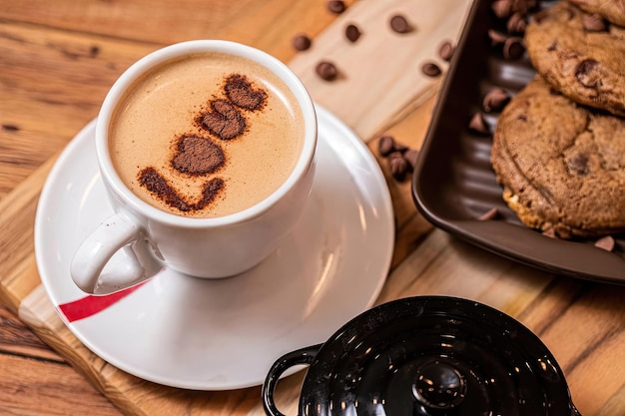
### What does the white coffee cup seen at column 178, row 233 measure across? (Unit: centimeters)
About 8.6 cm.

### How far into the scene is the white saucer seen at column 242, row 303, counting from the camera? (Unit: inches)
About 20.7 in.

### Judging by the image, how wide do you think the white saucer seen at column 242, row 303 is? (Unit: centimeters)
About 14.6 cm.

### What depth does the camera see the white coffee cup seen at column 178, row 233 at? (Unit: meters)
About 0.475 m.

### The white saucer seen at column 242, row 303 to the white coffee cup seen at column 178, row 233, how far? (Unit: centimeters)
About 6.3 cm.

